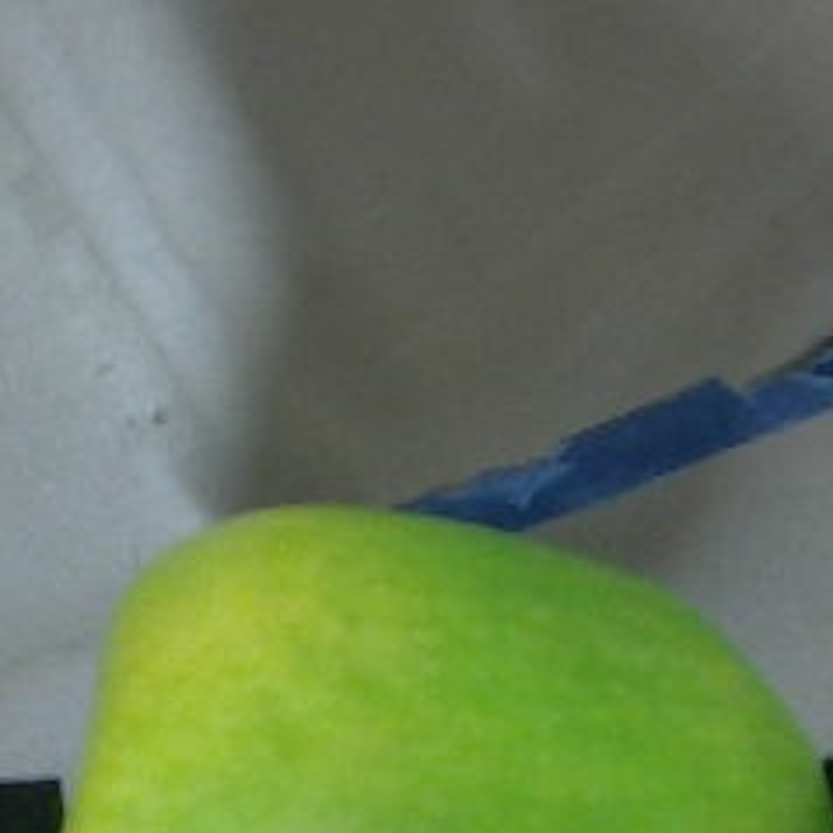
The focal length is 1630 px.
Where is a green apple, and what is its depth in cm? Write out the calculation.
Location: (442, 813)
Opposite edges: (75, 799), (827, 799)
Size in pixels = 827 - 75 = 752 px
Real size ~ 6.8 cm
Depth = focal length * real size / size in pixels = 1630 * 6.8 / 752 = 14.7 cm
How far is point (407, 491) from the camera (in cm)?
20.2
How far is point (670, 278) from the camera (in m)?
0.187
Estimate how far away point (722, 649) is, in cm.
17.1
